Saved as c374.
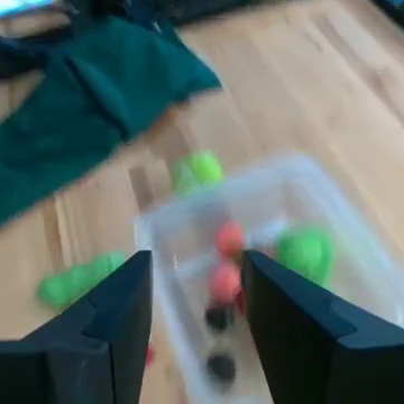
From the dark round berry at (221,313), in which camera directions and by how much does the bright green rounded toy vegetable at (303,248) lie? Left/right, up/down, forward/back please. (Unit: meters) right by 0.063, up by 0.057, back by 0.017
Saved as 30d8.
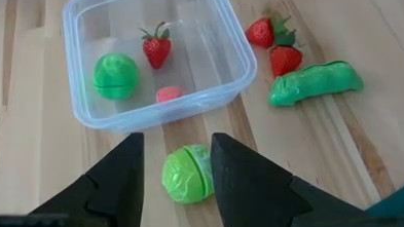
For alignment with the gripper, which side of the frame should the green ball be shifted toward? right
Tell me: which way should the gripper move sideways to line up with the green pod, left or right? right
